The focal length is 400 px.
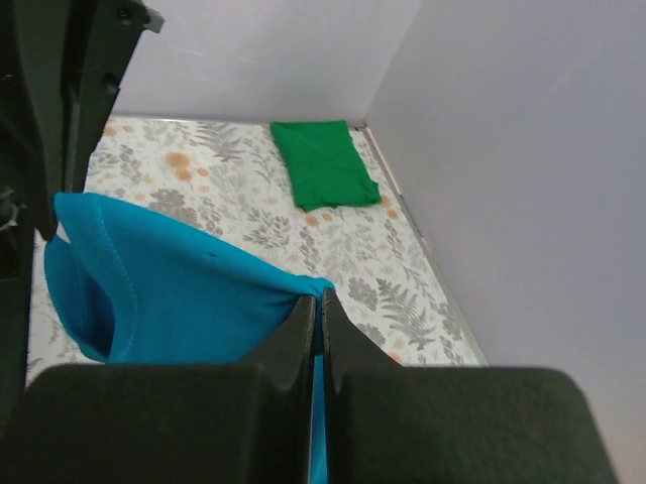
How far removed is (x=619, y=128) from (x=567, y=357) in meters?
0.349

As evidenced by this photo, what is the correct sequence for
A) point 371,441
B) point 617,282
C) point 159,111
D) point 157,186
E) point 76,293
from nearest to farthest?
point 371,441, point 76,293, point 617,282, point 157,186, point 159,111

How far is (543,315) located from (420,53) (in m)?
0.601

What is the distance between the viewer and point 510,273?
708 millimetres

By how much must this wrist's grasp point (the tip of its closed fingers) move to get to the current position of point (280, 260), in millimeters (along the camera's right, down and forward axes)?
(-77, 7, 575)

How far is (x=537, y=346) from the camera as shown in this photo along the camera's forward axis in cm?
66.7

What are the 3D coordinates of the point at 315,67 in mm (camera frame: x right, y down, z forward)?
(-18, -404, 889)

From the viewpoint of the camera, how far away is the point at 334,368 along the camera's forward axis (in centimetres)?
7.6

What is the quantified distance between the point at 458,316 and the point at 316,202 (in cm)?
36.8

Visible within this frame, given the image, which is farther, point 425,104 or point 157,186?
point 425,104

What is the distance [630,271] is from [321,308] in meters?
0.587

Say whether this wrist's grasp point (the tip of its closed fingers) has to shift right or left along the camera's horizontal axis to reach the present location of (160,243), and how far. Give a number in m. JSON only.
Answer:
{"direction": "left", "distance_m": 0.062}

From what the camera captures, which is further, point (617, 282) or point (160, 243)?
point (617, 282)

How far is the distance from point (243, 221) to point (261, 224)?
35mm

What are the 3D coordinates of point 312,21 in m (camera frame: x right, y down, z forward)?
(-0.022, -0.454, 0.794)

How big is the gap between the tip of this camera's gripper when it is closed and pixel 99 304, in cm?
11.3

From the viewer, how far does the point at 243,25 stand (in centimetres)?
75.5

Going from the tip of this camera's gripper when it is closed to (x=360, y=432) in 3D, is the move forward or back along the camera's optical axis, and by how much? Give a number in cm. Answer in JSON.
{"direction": "back", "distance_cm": 11.6}

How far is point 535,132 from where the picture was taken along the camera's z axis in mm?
645

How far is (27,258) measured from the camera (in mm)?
576

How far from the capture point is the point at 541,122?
2.083 ft

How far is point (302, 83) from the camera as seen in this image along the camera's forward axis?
0.913 meters

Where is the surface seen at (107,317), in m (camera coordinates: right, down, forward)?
(-0.103, 0.034, 0.188)

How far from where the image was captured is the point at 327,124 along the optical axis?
0.957 m

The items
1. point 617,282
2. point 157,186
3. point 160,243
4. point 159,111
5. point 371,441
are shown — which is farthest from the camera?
point 159,111

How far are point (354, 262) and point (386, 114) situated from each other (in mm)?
437
